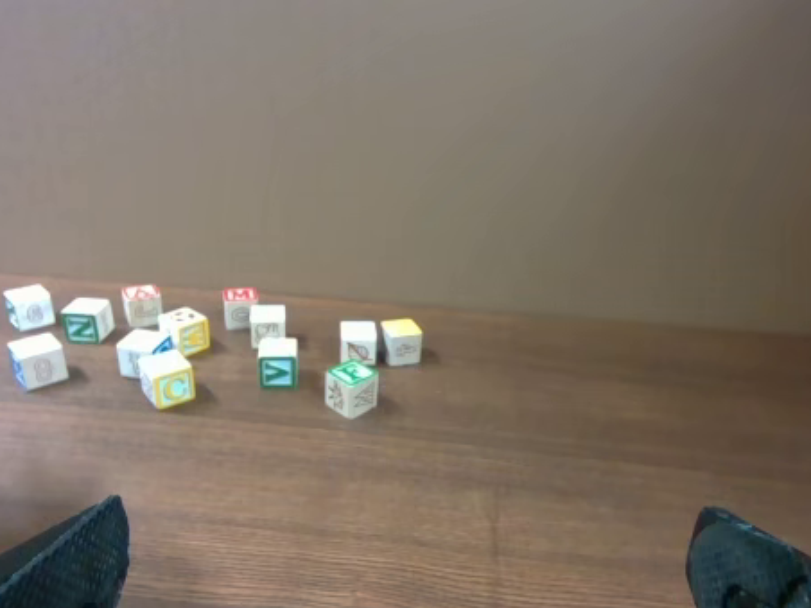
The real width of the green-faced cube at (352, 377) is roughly 40 millimeters.
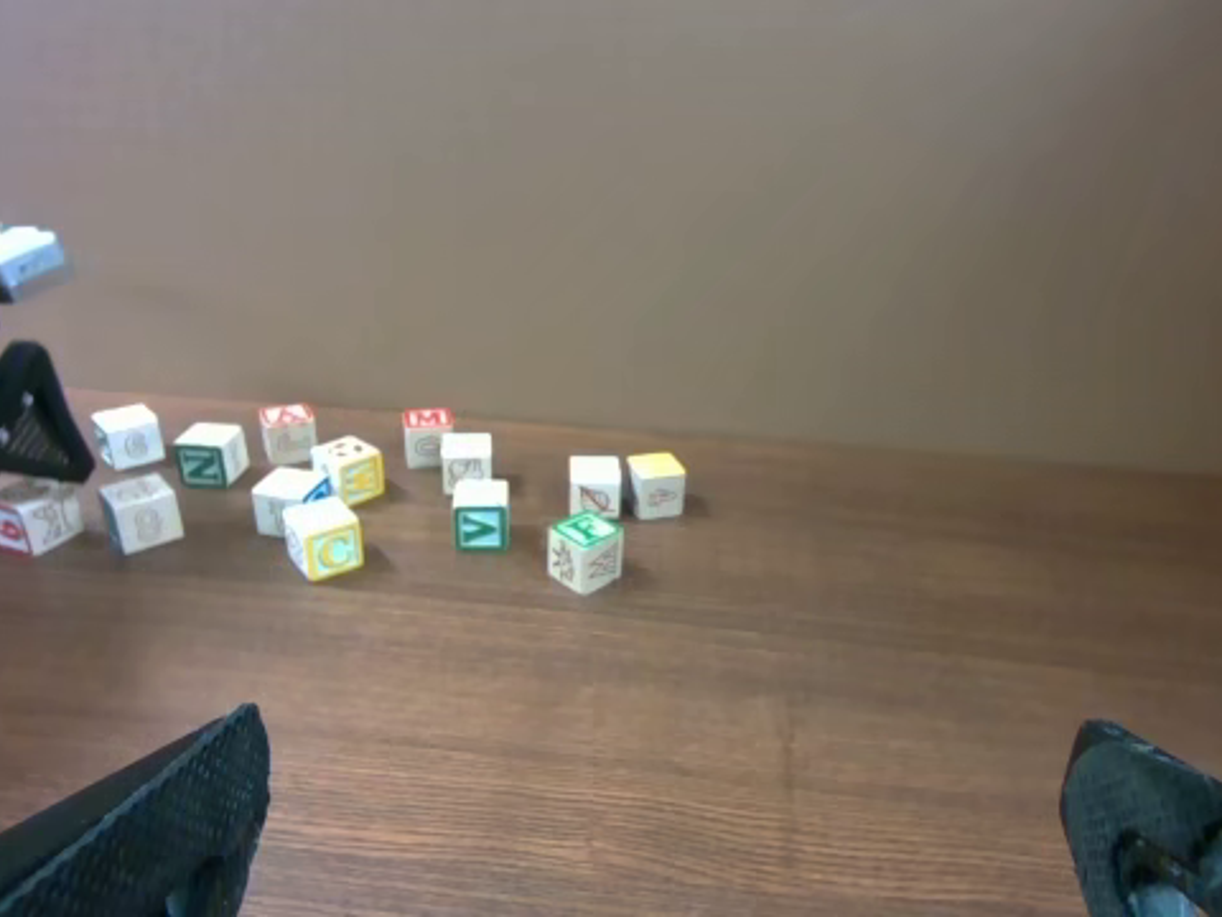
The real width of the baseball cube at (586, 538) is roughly 39 millimeters.
